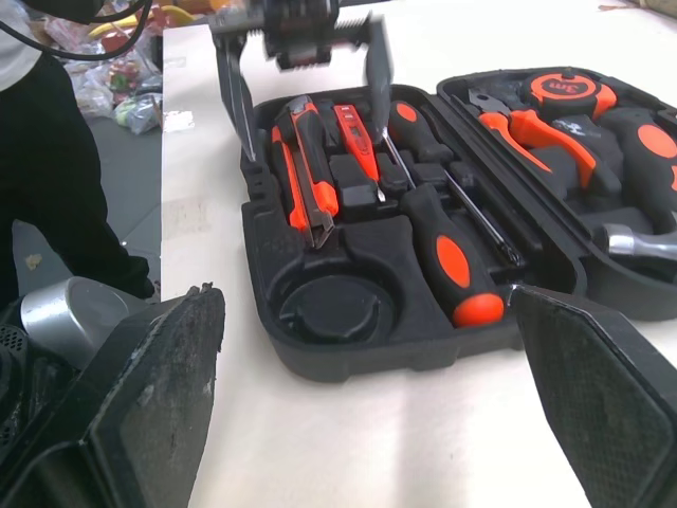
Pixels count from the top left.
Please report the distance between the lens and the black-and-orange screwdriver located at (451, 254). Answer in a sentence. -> From the viewpoint of this photo, the black-and-orange screwdriver located at (451, 254) is 195 mm away.
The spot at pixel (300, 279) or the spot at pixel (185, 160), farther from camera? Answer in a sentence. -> Checking the spot at pixel (300, 279) against the spot at pixel (185, 160), the farther from the camera turns out to be the spot at pixel (185, 160).
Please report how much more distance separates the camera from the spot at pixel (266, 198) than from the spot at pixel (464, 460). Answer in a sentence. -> The depth of the spot at pixel (266, 198) exceeds that of the spot at pixel (464, 460) by 86 mm.
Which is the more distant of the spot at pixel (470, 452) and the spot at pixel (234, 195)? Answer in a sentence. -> Of the spot at pixel (470, 452) and the spot at pixel (234, 195), the more distant from the viewpoint is the spot at pixel (234, 195).
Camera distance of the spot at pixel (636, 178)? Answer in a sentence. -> From the look of it, the spot at pixel (636, 178) is 231 mm from the camera.
